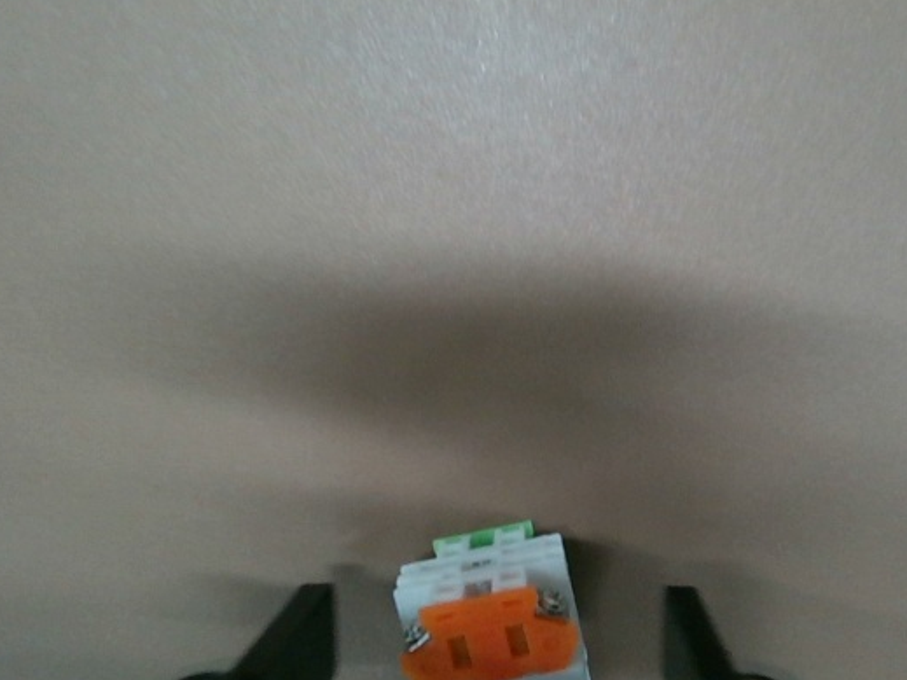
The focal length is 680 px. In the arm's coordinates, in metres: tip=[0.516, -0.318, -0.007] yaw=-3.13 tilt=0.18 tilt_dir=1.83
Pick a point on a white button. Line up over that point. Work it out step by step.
White button: pixel (491, 652)
Going straight down, the gripper lands at: (499, 611)
Error right in the image ≈ -0.001 m
Error up in the image ≈ 0.005 m, ignoring height (the point only appears below the landing spot because of the viewpoint)
Image right, in the arm's axes = (cos(yaw), sin(yaw)) = (cos(-3.13), sin(-3.13)) = (-1.000, -0.012)
Image up, in the arm's axes = (-sin(yaw), cos(yaw)) = (0.012, -1.000)
Move = error right * image right + error up * image up = -0.001 * (-1.000, -0.012) + 0.005 * (0.012, -1.000) = (0.001, -0.005) m
Target = tip + move = (0.516, -0.318) + (0.001, -0.005) = (0.517, -0.323) m
Distance to move = sqrt(0.001^2 + (-0.005)^2) = 0.005 m
Lined up before the move (within 0.02 m)? 0.005 < 0.02, so yes
